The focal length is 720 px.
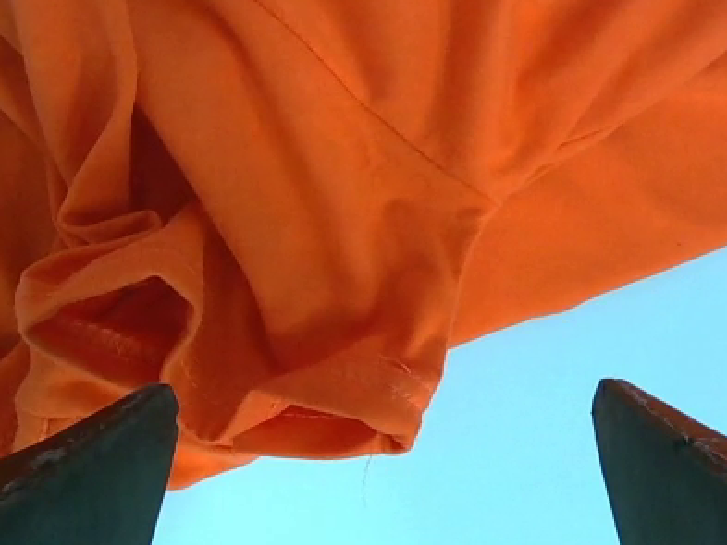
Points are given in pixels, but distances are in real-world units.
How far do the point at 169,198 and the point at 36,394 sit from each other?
5.9cm

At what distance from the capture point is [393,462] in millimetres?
256

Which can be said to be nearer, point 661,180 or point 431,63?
point 431,63

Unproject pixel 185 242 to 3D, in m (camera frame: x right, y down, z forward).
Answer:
(-0.042, -0.007, 0.174)

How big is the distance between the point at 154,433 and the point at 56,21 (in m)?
0.09

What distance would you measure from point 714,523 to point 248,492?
0.18 metres

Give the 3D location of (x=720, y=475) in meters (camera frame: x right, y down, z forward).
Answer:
(0.046, 0.026, 0.090)

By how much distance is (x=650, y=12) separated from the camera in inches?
8.02

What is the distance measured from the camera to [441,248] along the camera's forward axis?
0.20 meters

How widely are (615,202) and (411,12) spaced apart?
0.11 metres

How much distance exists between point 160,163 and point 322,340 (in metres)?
0.06

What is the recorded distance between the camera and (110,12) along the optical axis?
154 millimetres

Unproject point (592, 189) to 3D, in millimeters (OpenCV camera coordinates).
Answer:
(78, -28, 243)

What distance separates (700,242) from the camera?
0.859 feet

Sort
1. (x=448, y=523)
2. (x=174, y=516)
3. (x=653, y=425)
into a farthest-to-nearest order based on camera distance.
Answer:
(x=448, y=523) → (x=174, y=516) → (x=653, y=425)

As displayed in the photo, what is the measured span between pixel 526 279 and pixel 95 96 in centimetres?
14.6

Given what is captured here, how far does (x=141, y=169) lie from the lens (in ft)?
0.60

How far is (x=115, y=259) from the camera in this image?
16.0 cm

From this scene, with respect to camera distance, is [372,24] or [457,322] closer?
[372,24]

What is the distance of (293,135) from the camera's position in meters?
0.18

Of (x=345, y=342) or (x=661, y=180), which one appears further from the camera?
(x=661, y=180)

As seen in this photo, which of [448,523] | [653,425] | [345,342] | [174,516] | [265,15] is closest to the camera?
[653,425]

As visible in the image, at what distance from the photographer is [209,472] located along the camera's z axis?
8.76 inches
